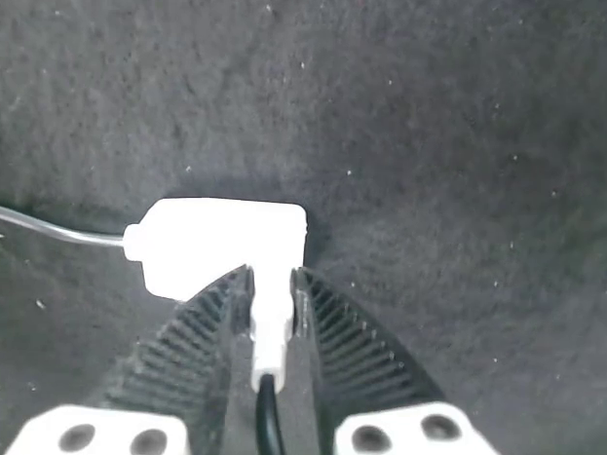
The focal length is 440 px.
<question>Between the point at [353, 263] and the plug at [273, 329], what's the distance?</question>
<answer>4.4 centimeters</answer>
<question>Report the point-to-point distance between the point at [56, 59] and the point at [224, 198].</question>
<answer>6.0 centimeters</answer>
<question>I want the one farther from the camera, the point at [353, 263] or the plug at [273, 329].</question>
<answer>The point at [353, 263]</answer>
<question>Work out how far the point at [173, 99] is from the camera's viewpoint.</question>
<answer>12.5 centimeters</answer>
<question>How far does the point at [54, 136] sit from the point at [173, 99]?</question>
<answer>4.0 centimeters</answer>
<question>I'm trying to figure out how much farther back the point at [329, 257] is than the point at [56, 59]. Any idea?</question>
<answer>2.8 centimeters</answer>
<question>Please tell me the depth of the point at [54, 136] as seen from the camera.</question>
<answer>13.2 centimeters</answer>
